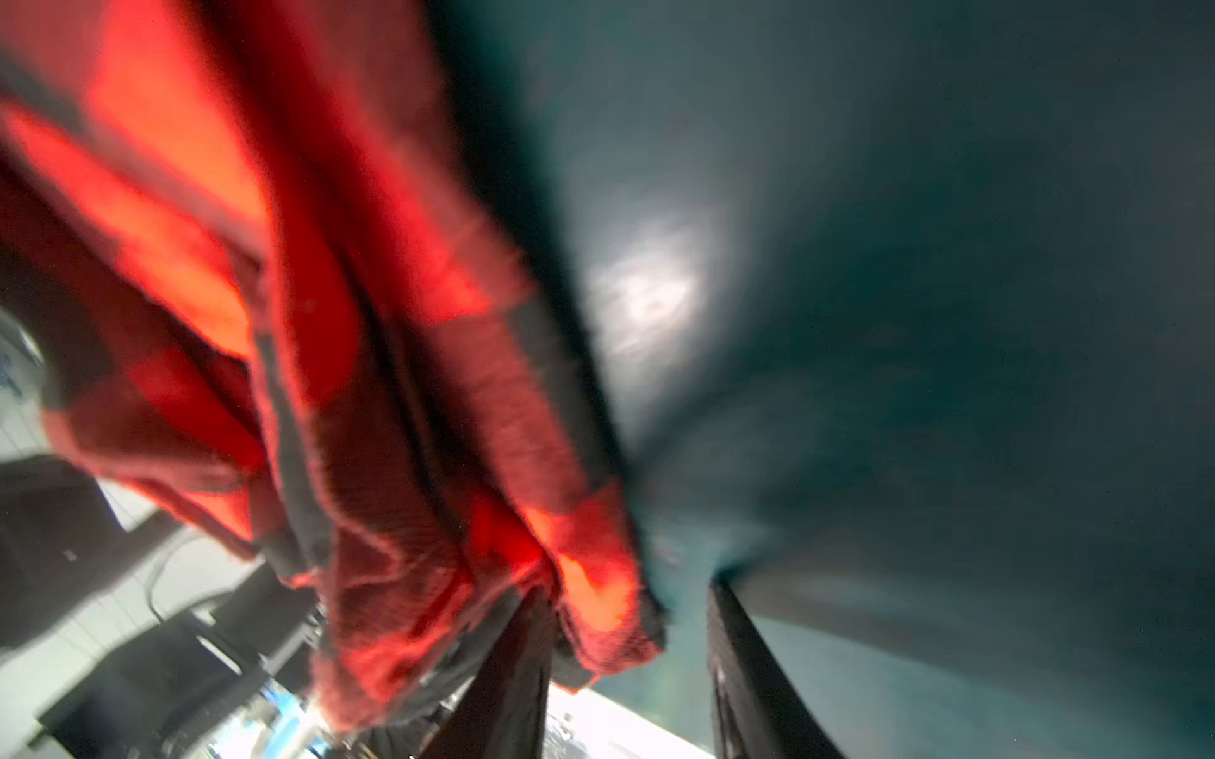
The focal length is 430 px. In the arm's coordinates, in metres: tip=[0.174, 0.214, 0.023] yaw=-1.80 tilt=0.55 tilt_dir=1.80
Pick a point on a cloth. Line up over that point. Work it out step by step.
Cloth: pixel (364, 401)
Spot straight below the gripper: (628, 573)
Gap right in the picture ≈ -0.047 m
Gap up in the picture ≈ 0.046 m
Picture right, in the arm's axes = (cos(yaw), sin(yaw)) = (cos(-1.80), sin(-1.80)) = (-0.227, -0.974)
Picture up, in the arm's axes = (-sin(yaw), cos(yaw)) = (0.974, -0.227)
Move = gap right × picture right + gap up × picture up = -0.047 × (-0.227, -0.974) + 0.046 × (0.974, -0.227) = (0.055, 0.035) m
New position = tip + move = (0.174, 0.214) + (0.055, 0.035) = (0.229, 0.249) m
Distance to move = √(0.055² + 0.035²) = 0.065 m
Lined up before the move (within 0.02 m)? 0.065 ≥ 0.02, so no
